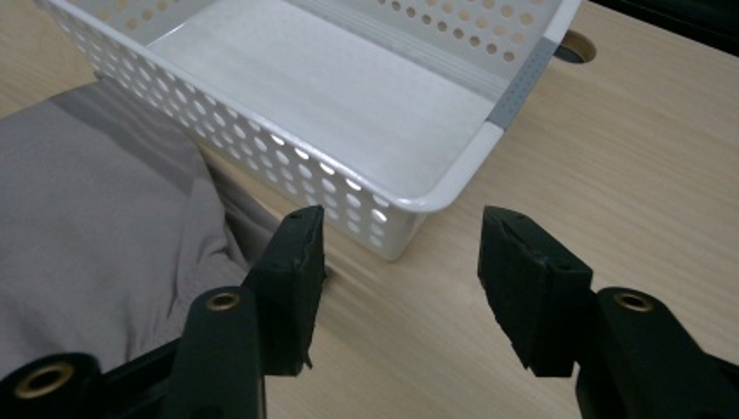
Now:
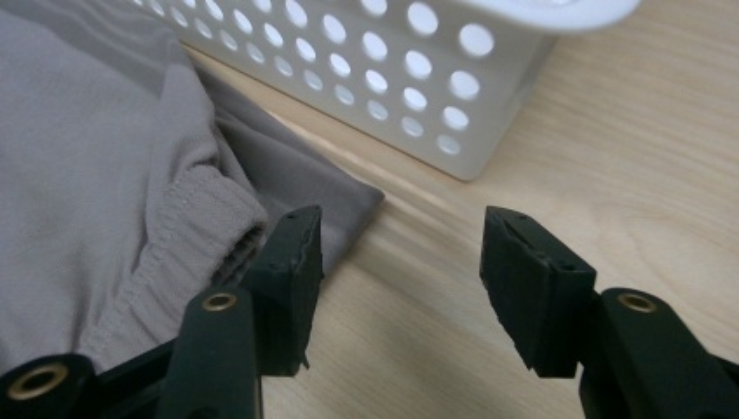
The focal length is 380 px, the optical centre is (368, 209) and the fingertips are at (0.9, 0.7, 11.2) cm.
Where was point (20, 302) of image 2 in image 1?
[89, 333]
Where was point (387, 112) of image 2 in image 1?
[338, 216]
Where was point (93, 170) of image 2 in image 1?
[134, 241]
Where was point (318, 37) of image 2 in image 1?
[295, 171]
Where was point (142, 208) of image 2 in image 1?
[174, 275]
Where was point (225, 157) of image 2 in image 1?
[231, 245]
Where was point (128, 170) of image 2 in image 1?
[162, 245]
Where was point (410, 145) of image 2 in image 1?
[353, 235]
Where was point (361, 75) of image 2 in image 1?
[321, 195]
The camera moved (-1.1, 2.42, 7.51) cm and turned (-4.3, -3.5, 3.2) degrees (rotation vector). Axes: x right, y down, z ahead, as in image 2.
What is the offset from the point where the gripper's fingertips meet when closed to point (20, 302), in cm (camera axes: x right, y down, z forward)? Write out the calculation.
Match in image 1: (89, 333)
Lens distortion: small
Corrected for the turn = (89, 333) rotated by (4.3, 3.5, -3.2) degrees = (135, 312)
Disparity in x = 135 − 20 = 115 px
Pixels from centre = 135 − 368 = -233 px
Depth = (focal length × move right − pixels from centre × move ahead) / disparity = (380 × (-1.1) − (-233) × 7.51) / 115 = (-418 − (-1749.83)) / 115 = 1331.83 / 115 = 11.6 cm
Right of the camera = (x − centre x) × depth / focal length = (20 − 368) × 11.6 / 380 = -10.6 cm
Down from the camera = (y − centre y) × depth / focal length = (302 − 209) × 11.6 / 380 = 2.8 cm
Offset = (right, down, depth) − fingertips = (-10.6, 2.8, 11.6) − (0.9, 0.7, 11.2) = (-11.5, 2.1, 0.4) cm
Between the fingers? no
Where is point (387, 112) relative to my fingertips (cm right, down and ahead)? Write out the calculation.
Match in image 1: (338, 216)
Lens distortion: small
Corrected for the turn = (338, 216) rotated by (4.3, 3.5, -3.2) degrees = (361, 188)
Disparity in y = 188 − 112 = 76 px
Pixels from centre = 188 − 209 = -21 px
Depth = (focal length × move down − pixels from centre × move ahead) / disparity = (380 × 2.42 − (-21) × 7.51) / 76 = (919.6 − (-157.71)) / 76 = 1077.31 / 76 = 14.2 cm
Right of the camera = (x − centre x) × depth / focal length = (387 − 368) × 14.2 / 380 = 0.7 cm
Down from the camera = (y − centre y) × depth / focal length = (112 − 209) × 14.2 / 380 = -3.6 cm
Offset = (right, down, depth) − fingertips = (0.7, -3.6, 14.2) − (0.9, 0.7, 11.2) = (-0.2, -4.3, 3.0) cm
Between the fingers? no
